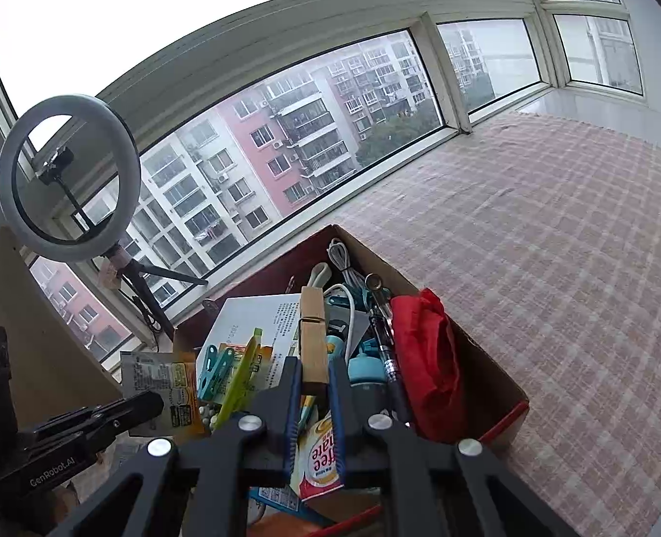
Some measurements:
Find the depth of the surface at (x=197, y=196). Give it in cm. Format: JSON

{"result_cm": 52}

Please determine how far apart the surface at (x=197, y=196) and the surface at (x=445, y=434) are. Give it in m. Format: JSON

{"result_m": 0.55}

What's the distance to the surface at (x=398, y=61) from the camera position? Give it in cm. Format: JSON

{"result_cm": 57}

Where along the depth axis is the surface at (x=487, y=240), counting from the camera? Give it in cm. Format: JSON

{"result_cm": 36}

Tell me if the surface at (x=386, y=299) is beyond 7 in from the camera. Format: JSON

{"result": true}

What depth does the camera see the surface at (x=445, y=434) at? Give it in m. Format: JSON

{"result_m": 0.15}

